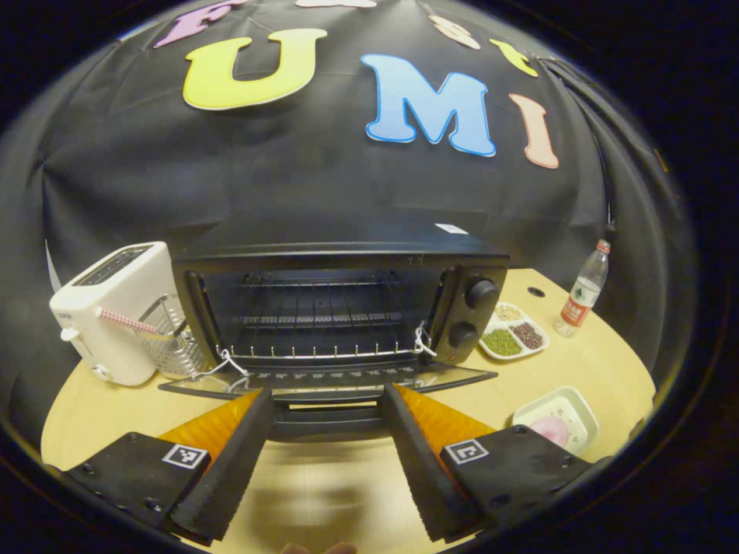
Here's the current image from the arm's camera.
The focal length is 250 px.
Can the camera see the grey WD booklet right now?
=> No
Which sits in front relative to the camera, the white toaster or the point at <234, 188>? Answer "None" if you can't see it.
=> The white toaster
